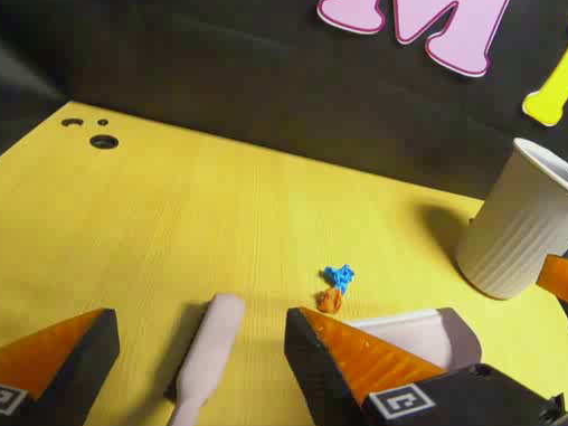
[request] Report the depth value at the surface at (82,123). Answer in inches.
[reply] I'd estimate 21.6 inches.
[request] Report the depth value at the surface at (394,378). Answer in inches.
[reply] I'd estimate 4.3 inches.
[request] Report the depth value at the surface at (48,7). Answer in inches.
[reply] I'd estimate 16.8 inches.
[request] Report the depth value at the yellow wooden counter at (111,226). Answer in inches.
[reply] I'd estimate 15.8 inches.
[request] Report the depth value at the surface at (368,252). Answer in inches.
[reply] I'd estimate 21.2 inches.
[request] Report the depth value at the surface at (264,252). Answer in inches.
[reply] I'd estimate 18.3 inches.
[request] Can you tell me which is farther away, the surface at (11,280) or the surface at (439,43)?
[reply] The surface at (439,43) is further away.
